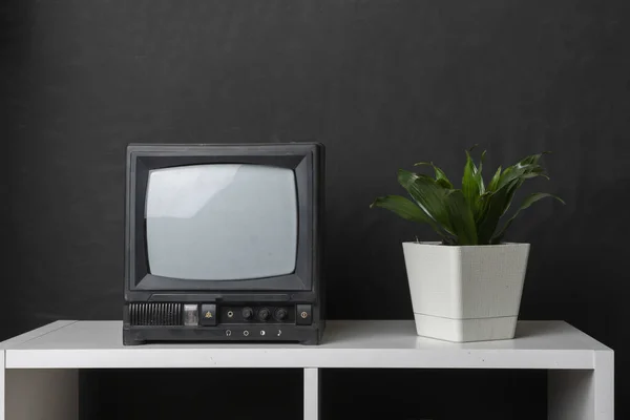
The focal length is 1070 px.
1. What's the distance from my viewpoint to the spot at (188, 297)? Round it. Answer in a sentence.
In this image, the depth of the spot at (188, 297) is roughly 4 ft.
2. What's the depth to the television bezel? Round it. Answer in a sentence.
From the lens, the television bezel is about 4 ft away.
3. Let me know the depth of the dark gray television body. Round it. Answer in a sentence.
From the lens, the dark gray television body is about 4 ft away.
4. does the camera sit more than 2.8 ft from the white ceramic pot @ (466, 289)
Return a boolean.
True
5. The potted plant — depth? Round it. Answer in a sentence.
Relative to the camera, the potted plant sits at a depth of 4 ft.
